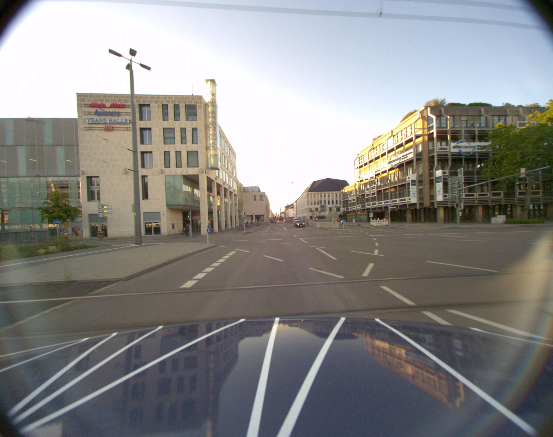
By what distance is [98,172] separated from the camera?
2818 cm

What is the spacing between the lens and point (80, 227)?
92.8 feet

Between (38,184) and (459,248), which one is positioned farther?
(38,184)

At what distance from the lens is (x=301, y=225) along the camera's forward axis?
3884 centimetres

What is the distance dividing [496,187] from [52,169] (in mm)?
74749

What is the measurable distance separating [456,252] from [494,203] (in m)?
40.0

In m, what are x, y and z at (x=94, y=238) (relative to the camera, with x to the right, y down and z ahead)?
(-26.75, 2.53, 28.30)

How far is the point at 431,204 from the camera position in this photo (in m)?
34.3

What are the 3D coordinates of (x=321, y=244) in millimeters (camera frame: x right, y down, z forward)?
(2808, 1549, 12510)

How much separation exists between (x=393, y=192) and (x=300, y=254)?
45.0m

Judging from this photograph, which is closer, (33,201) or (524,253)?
(524,253)

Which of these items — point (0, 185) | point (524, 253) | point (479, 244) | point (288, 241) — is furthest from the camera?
point (0, 185)

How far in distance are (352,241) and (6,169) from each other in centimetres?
4640

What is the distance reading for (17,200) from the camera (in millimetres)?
27580

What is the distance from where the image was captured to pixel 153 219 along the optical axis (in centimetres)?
2892

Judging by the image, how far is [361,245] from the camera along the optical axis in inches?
451

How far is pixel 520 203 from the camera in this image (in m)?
34.7

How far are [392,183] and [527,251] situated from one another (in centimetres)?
3926

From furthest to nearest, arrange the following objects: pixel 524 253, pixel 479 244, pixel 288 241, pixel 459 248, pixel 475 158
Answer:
pixel 475 158, pixel 288 241, pixel 479 244, pixel 459 248, pixel 524 253

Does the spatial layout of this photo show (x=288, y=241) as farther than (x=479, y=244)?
Yes

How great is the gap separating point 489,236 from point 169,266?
19535 mm

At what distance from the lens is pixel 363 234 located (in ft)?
60.7

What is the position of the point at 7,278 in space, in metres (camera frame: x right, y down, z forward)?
(-8.14, 1.76, 5.85)
